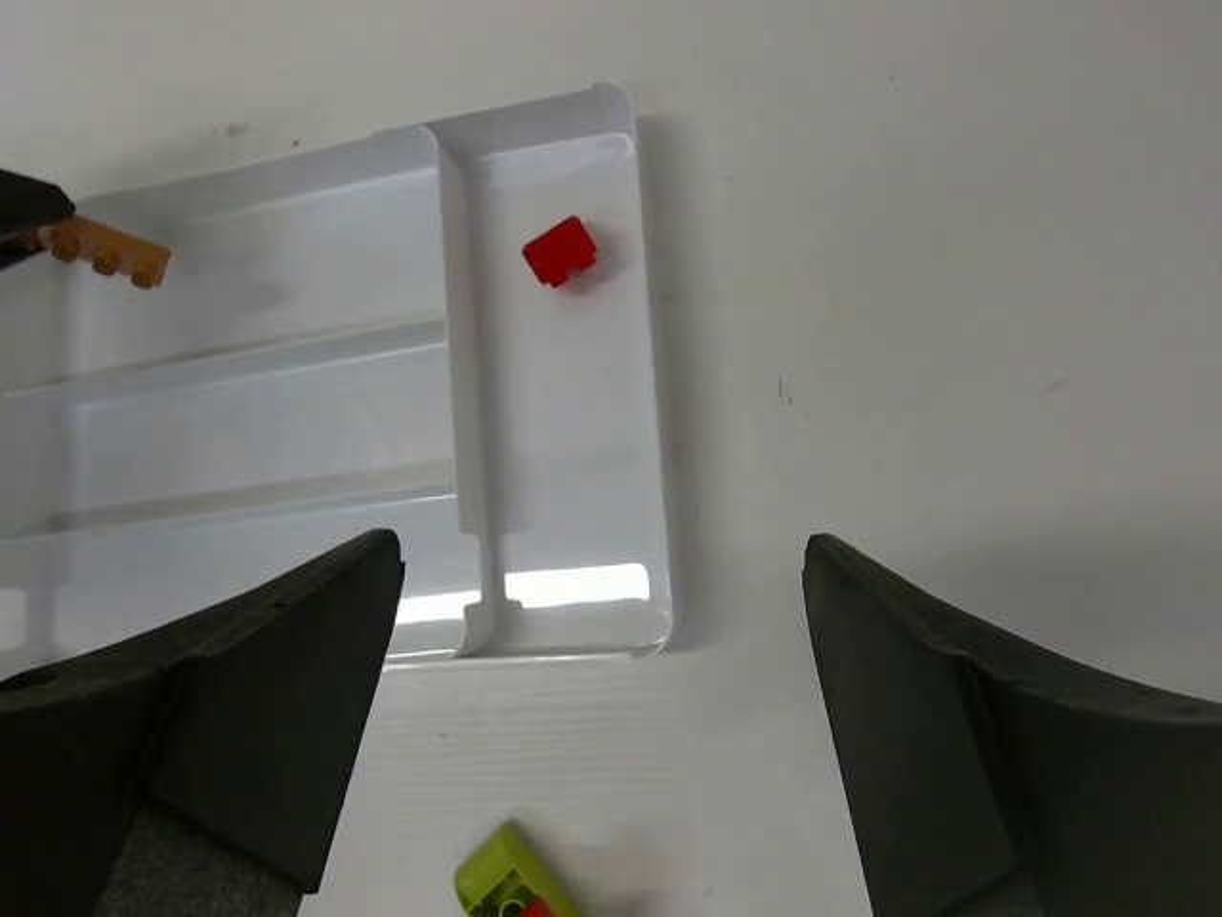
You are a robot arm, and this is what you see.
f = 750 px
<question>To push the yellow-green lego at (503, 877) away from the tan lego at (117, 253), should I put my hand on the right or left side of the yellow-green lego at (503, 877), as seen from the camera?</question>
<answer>Left.</answer>
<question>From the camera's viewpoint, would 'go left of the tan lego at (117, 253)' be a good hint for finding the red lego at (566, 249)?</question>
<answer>No.</answer>
